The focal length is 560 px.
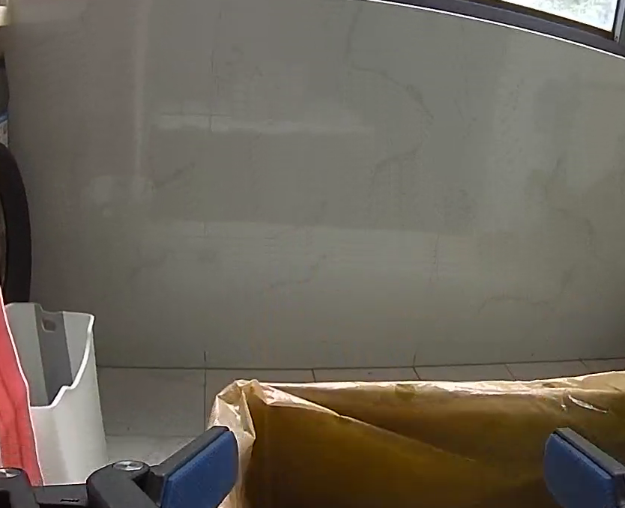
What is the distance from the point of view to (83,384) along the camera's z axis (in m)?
0.910

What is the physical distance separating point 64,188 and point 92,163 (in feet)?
0.313

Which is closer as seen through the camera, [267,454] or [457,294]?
[267,454]

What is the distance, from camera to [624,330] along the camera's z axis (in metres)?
1.670

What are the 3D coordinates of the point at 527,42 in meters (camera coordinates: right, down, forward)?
(0.519, -0.544, 1.266)

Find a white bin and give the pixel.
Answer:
[58,388]

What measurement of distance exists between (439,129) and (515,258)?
44.4cm

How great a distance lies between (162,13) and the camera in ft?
3.750

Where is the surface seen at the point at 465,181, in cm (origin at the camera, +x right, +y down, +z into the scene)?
(38.6, -18.9, 139.4)

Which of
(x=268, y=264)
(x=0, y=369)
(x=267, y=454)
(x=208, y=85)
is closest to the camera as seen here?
(x=267, y=454)

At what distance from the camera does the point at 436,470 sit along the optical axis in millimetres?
280

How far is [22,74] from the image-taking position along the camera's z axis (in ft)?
3.731

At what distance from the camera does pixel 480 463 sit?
0.283 meters

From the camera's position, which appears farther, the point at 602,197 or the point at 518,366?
the point at 518,366

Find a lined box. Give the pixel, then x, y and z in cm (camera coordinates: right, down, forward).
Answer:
(473,395), at (8.5, 7.5, 28.3)

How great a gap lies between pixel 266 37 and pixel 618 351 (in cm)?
150.3

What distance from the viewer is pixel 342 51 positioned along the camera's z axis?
4.032ft

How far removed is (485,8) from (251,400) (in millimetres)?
1353

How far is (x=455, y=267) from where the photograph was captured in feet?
4.886
